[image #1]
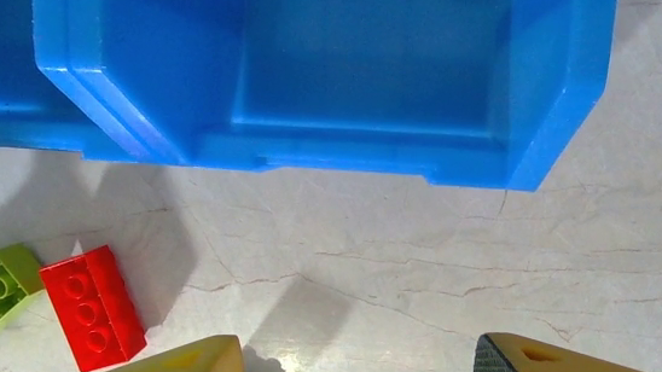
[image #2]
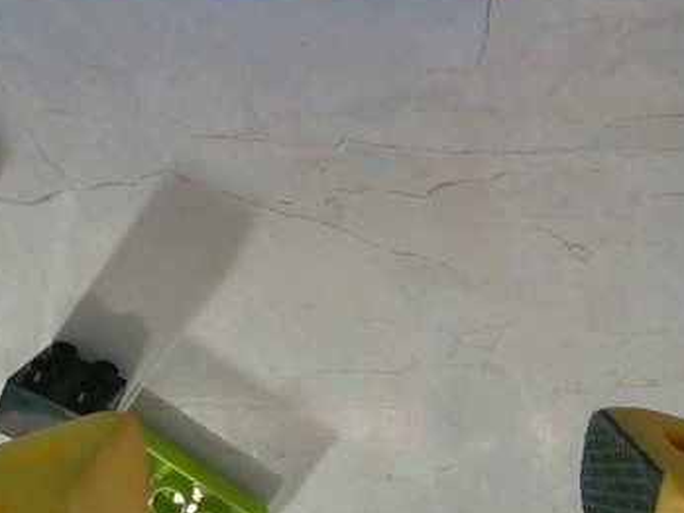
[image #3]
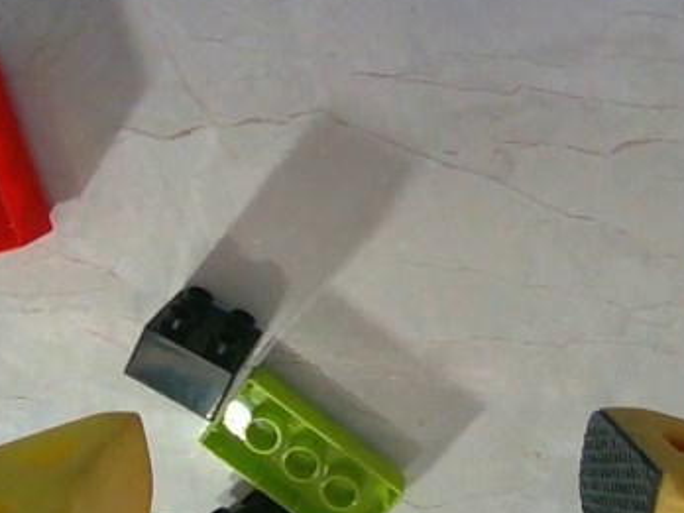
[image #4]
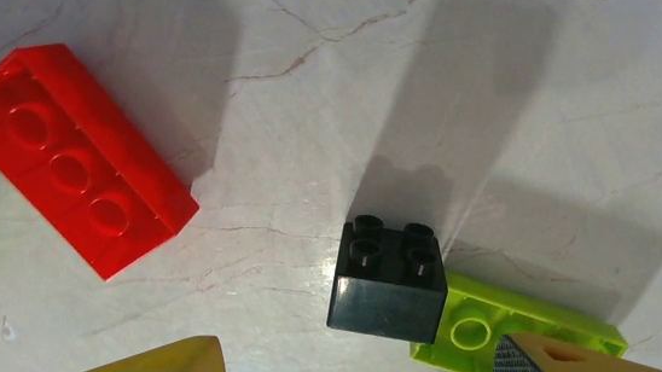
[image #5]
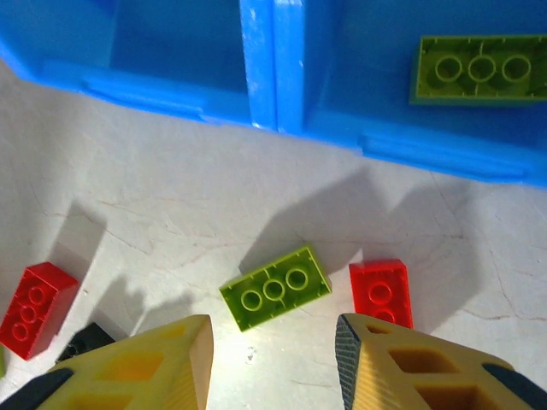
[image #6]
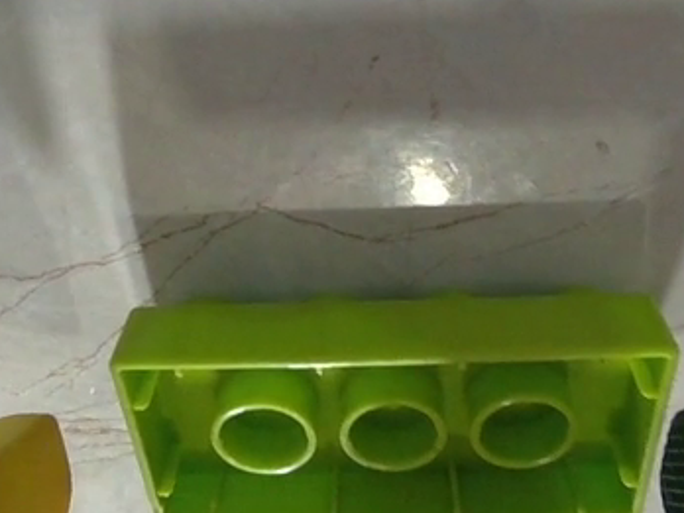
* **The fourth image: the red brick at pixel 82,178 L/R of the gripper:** Left
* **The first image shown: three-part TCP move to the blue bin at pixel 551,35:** 0.057 m to the right; 0.050 m up; 0.076 m forward
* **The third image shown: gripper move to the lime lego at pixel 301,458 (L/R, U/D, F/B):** 0.020 m to the left; 0.132 m down; 0.121 m forward
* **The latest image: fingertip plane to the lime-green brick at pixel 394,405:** 0.006 m
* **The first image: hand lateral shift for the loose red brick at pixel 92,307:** 0.144 m to the left
